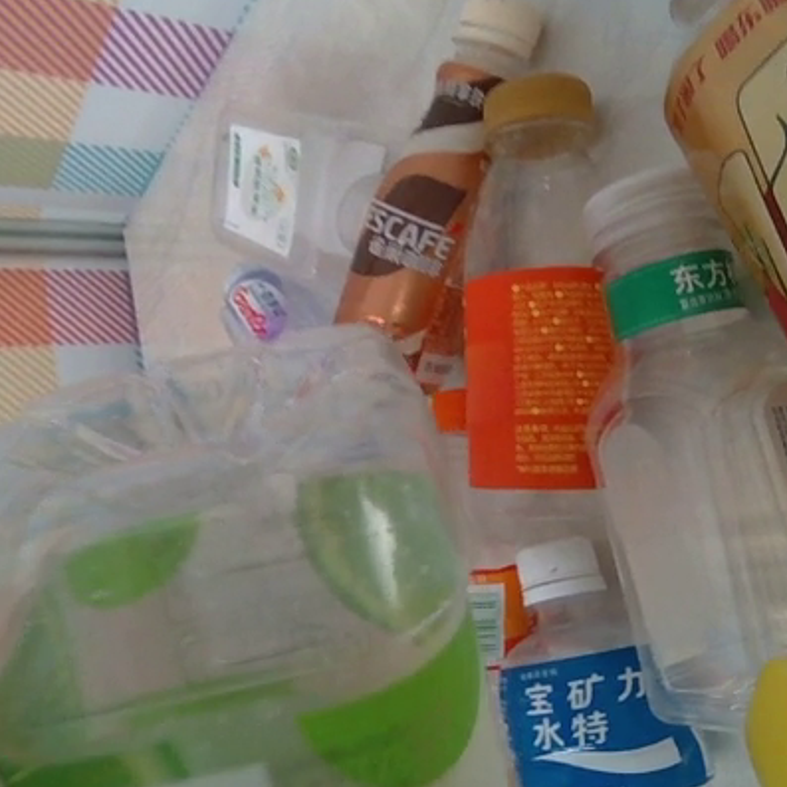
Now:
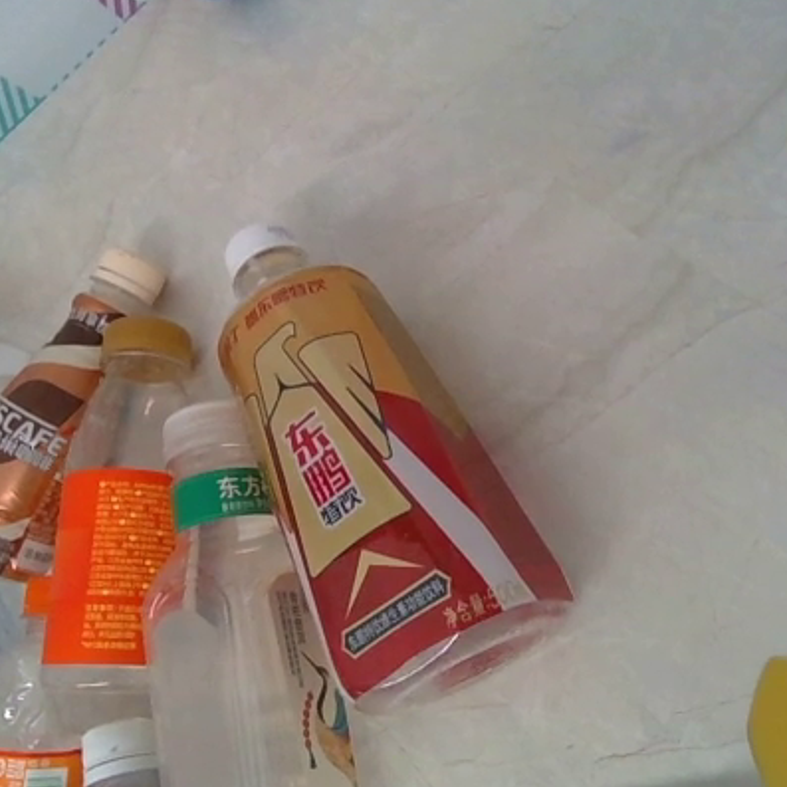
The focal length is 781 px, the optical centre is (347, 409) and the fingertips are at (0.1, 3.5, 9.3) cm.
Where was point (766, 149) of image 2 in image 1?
out of view
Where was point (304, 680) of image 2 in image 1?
out of view
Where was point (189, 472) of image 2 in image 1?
[628, 265]
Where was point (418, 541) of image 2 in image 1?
out of view
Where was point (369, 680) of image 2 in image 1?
out of view
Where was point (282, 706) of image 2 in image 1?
out of view
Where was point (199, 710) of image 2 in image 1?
[669, 541]
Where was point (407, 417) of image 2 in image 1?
out of view
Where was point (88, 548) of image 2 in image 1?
[508, 363]
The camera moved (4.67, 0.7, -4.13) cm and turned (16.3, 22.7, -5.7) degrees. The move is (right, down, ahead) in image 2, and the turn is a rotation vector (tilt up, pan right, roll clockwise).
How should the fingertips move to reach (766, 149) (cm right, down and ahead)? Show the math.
Same point in image 1: out of view, so can't triangulate
Estimated depth ≈ 24.2 cm
Right of the camera = (x − centre x) × depth / focal length = (766 − 347) × 24.2 / 781 = 13.0 cm
Down from the camera = (y − centre y) × depth / focal length = (149 − 409) × 24.2 / 781 = -8.1 cm
From the fingertips = (right, down, depth) − fingertips = (13.0, -8.1, 24.2) − (0.1, 3.5, 9.3) = (12.9, -11.6, 14.9) cm
If I closed now, would that point be between the fingertips? no
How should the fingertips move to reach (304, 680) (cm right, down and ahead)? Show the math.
Same point in image 1: out of view, so can't triangulate
Estimated depth ≈ 26.0 cm
Right of the camera = (x − centre x) × depth / focal length = (304 − 347) × 26.0 / 781 = -1.4 cm
Down from the camera = (y − centre y) × depth / focal length = (680 − 409) × 26.0 / 781 = 9.0 cm
From the fingertips = (right, down, depth) − fingertips = (-1.4, 9.0, 26.0) − (0.1, 3.5, 9.3) = (-1.5, 5.5, 16.7) cm
If I closed now, would that point be between the fingertips? no
